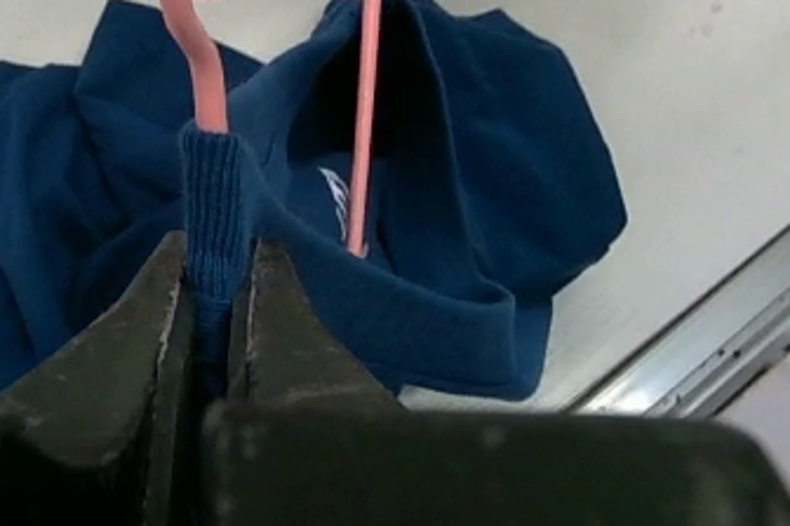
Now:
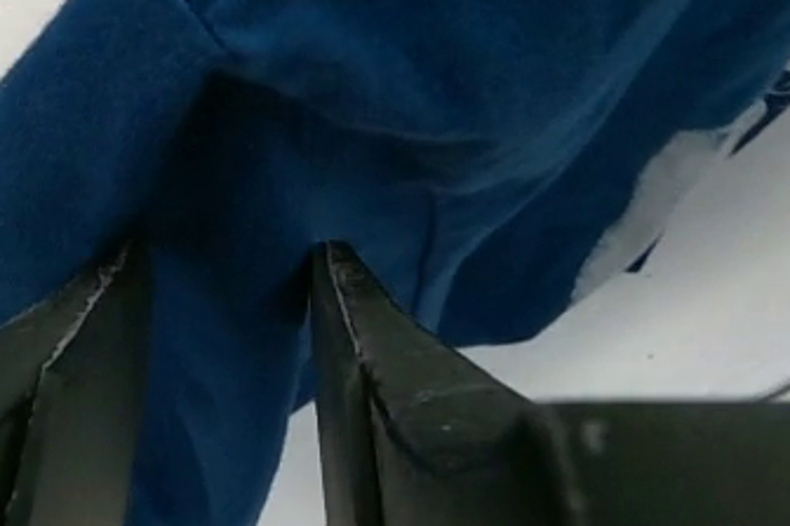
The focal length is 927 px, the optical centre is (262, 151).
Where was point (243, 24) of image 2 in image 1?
moved
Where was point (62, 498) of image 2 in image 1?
on the gripper
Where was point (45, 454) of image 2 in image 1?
on the gripper
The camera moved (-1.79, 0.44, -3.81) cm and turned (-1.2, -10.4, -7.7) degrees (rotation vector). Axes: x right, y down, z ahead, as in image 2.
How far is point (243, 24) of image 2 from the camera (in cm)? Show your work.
Match in image 1: it moved, so can't triangulate
Estimated depth ~ 11.2 cm
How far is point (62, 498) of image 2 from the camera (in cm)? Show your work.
Match in image 1: it moves with the camera, so can't triangulate
Estimated depth ~ 8.0 cm
